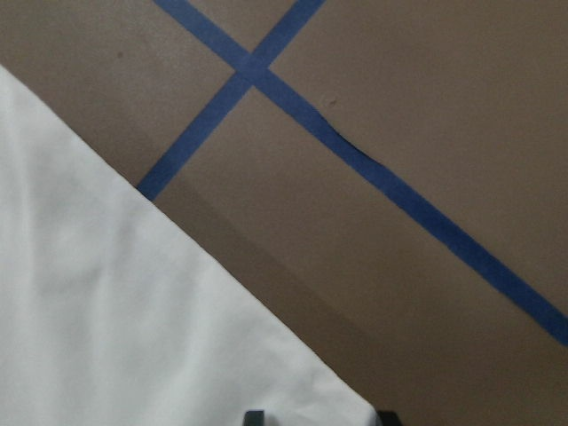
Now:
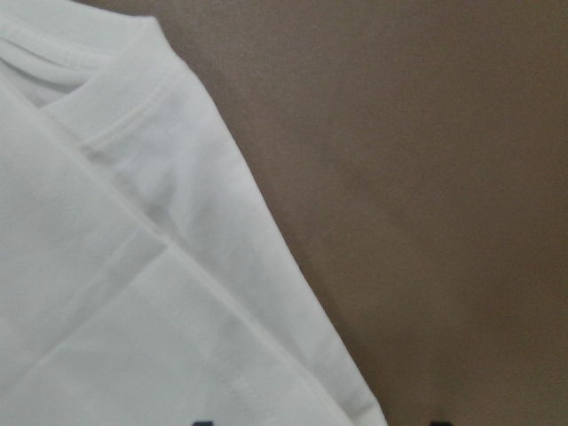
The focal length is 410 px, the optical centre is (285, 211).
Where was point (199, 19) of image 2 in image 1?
out of view
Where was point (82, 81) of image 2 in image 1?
out of view
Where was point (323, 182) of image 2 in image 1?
out of view
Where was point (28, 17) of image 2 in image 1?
out of view
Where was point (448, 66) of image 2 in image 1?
out of view
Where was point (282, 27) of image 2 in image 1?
out of view
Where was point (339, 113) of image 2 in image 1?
out of view
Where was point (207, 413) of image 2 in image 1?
out of view
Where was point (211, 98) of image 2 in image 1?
out of view
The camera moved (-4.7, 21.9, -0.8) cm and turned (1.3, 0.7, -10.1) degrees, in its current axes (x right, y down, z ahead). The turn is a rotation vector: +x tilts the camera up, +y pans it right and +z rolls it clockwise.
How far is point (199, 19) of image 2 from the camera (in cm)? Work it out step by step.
Same point in image 1: out of view, so can't triangulate
Depth by eye ≈ 16.9 cm
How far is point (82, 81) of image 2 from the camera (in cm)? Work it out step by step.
Same point in image 1: out of view, so can't triangulate
Depth by eye ≈ 16.8 cm
